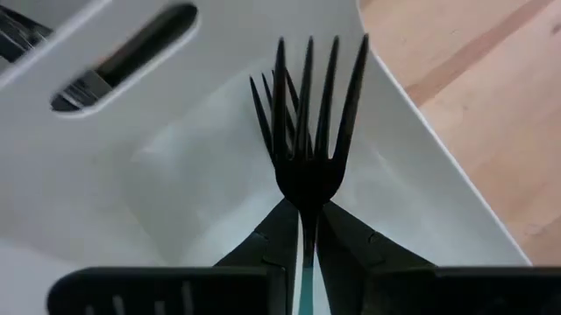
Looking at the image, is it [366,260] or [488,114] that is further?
[488,114]

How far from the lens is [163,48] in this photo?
14.1 cm

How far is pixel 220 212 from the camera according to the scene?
14.9 centimetres

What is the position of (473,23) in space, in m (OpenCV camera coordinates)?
(0.098, -0.070, 0.143)

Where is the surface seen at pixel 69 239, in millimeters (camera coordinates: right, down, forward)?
(-116, 43, 153)

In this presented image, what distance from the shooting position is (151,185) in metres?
0.146

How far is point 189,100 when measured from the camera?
143 millimetres

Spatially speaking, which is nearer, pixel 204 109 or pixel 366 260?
pixel 366 260

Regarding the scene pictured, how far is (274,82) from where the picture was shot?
138 mm

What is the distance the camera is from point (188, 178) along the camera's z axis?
5.79 inches

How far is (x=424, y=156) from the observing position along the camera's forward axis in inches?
5.73

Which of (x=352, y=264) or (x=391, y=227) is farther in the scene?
(x=391, y=227)

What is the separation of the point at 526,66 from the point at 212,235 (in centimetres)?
18.3

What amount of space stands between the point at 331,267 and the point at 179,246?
3.74 inches

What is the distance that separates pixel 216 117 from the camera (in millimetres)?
146

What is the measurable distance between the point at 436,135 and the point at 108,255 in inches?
7.29

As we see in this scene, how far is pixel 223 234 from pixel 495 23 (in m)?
0.177

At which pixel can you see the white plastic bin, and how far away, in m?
(132,201), 0.149 m

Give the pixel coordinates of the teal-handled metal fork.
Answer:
[307,131]
